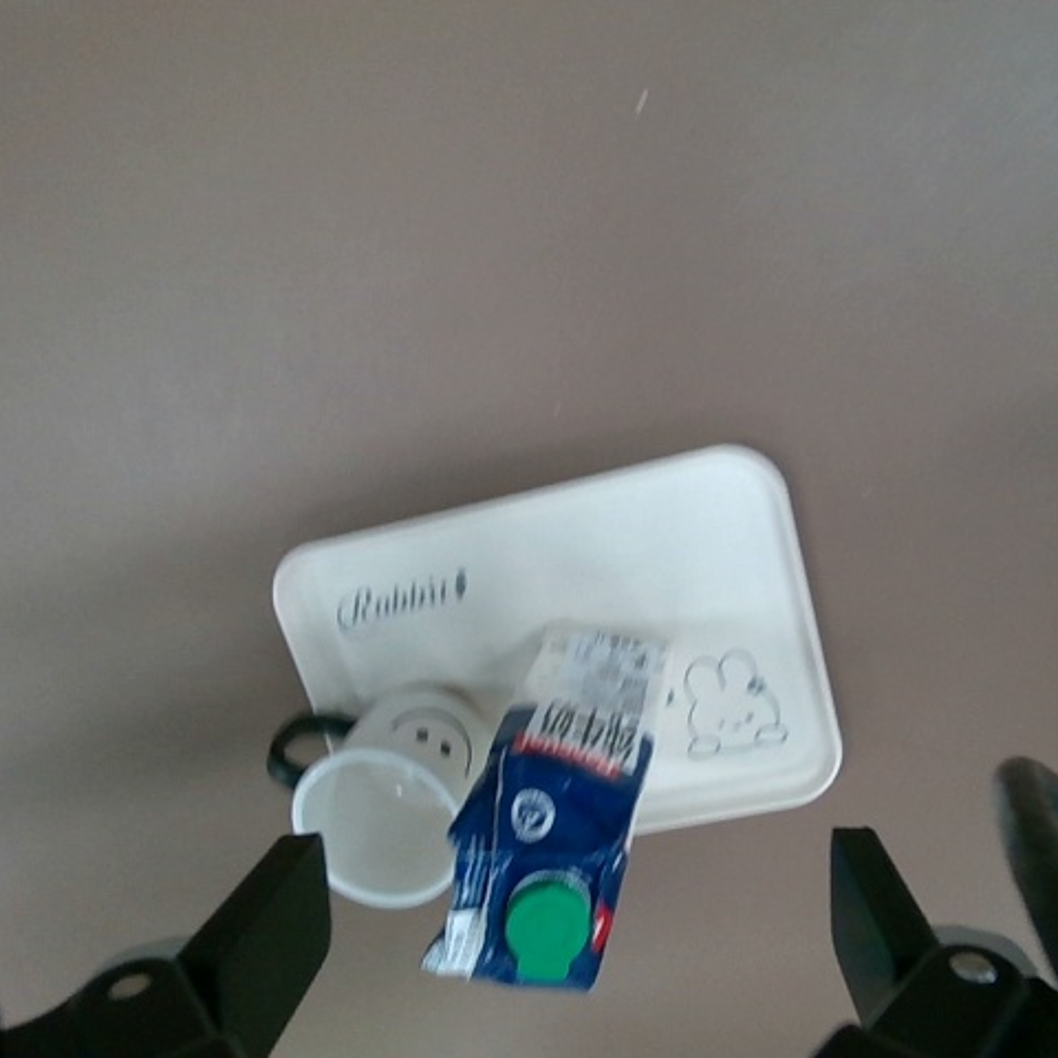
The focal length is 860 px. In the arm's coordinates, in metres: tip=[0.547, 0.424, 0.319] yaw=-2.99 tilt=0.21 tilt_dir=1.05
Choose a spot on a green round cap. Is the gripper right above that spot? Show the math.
Green round cap: pixel (549, 909)
Where the gripper would land: (686, 481)
Gap right in the image: about -0.041 m
Gap up in the image: about -0.126 m
Image right, in the arm's axes = (cos(yaw), sin(yaw)) = (cos(-2.99), sin(-2.99)) = (-0.989, -0.151)
Image up, in the arm's axes = (-sin(yaw), cos(yaw)) = (0.151, -0.989)
Move = gap right * image right + gap up * image up = -0.041 * (-0.989, -0.151) + (-0.126) * (0.151, -0.989) = (0.022, 0.131) m
New position = tip + move = (0.547, 0.424) + (0.022, 0.131) = (0.569, 0.555) m
Length of the move = sqrt(0.022^2 + 0.131^2) = 0.133 m
Lined up (within 0.02 m)? 0.133 >= 0.02, so no
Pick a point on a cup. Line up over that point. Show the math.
Cup: pixel (382, 794)
Where the gripper would land: (686, 481)
Gap right in the image: about -0.177 m
Gap up in the image: about -0.183 m
Image right, in the arm's axes = (cos(yaw), sin(yaw)) = (cos(-2.99), sin(-2.99)) = (-0.989, -0.151)
Image up, in the arm's axes = (-sin(yaw), cos(yaw)) = (0.151, -0.989)
Move = gap right * image right + gap up * image up = -0.177 * (-0.989, -0.151) + (-0.183) * (0.151, -0.989) = (0.147, 0.208) m
New position = tip + move = (0.547, 0.424) + (0.147, 0.208) = (0.694, 0.632) m
Length of the move = sqrt(0.147^2 + 0.208^2) = 0.255 m
Lined up already (within 0.02 m)? 0.255 >= 0.02, so no
